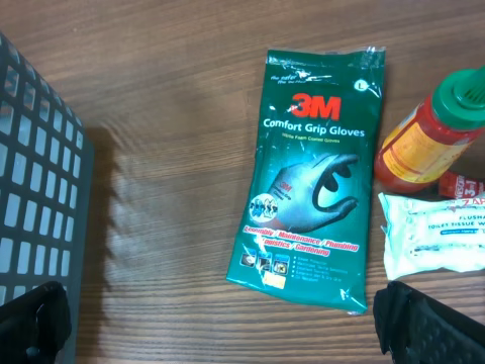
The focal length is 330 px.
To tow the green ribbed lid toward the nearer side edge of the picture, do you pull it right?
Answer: yes
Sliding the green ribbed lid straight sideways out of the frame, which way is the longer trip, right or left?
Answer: left
